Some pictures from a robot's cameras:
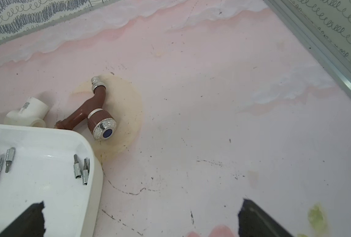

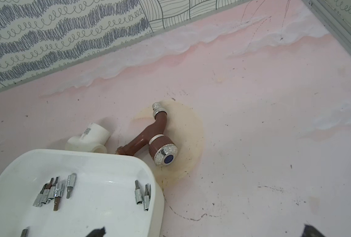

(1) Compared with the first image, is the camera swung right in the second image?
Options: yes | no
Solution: no
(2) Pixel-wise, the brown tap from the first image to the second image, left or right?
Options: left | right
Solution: right
